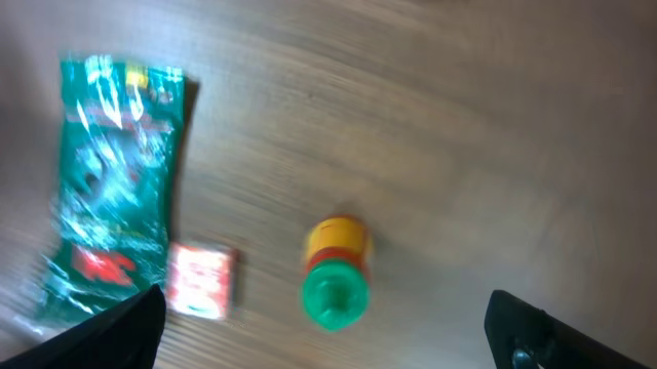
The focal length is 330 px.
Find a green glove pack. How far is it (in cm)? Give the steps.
Position in the image: (121, 96)
Opposite edges: (59, 188), (170, 198)
Apparent size = √((170 - 59)² + (198 - 188)²) = 111 px
Actual size ≈ 12.2 cm
Depth = focal length × actual size / apparent size = 330 × 12.2 / 111 = 36.3 cm
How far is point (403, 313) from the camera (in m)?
0.35
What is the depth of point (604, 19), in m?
0.32
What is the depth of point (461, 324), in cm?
34.8
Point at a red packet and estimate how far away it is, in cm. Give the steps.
Position in the image: (199, 288)
Opposite edges: (198, 316), (203, 245)
Apparent size = √((203 - 198)² + (316 - 245)²) = 71 px
Actual size ≈ 7.6 cm
Depth = focal length × actual size / apparent size = 330 × 7.6 / 71 = 35.3 cm
